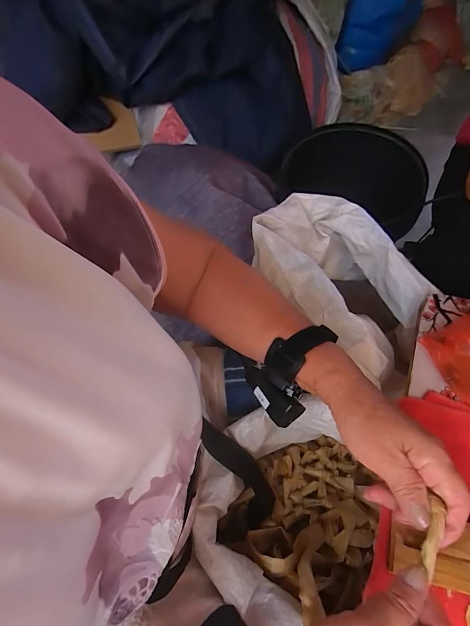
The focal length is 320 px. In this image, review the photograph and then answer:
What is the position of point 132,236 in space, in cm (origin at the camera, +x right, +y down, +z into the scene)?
(-7.1, -4.6, 24.8)

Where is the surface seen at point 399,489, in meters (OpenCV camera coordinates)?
(0.125, 0.135, 0.203)

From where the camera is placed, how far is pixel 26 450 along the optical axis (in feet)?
0.49

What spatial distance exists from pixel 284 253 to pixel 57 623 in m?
0.43

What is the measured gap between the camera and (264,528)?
0.39m

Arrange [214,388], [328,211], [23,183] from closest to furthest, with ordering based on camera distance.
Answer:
[23,183]
[214,388]
[328,211]

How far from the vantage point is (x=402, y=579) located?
16.6 cm

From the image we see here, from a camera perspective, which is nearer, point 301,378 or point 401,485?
point 401,485

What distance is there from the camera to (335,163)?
83.1 centimetres

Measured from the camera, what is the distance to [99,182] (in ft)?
0.77

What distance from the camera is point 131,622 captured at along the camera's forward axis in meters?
0.27

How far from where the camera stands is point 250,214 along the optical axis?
2.169ft

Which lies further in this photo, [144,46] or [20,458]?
[144,46]

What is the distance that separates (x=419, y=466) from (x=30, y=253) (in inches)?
10.80

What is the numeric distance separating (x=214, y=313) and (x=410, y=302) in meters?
0.31

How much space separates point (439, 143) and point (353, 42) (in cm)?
47.6

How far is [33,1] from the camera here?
995 mm

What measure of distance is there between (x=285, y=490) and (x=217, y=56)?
1065 millimetres

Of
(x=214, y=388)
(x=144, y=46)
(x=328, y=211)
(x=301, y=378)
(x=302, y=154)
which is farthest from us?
(x=144, y=46)

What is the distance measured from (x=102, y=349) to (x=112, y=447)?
60 millimetres

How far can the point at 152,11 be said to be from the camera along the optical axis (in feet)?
2.96

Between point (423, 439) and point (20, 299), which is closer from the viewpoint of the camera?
point (20, 299)

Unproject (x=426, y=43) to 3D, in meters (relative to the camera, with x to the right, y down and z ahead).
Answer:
(0.711, -0.927, 1.371)
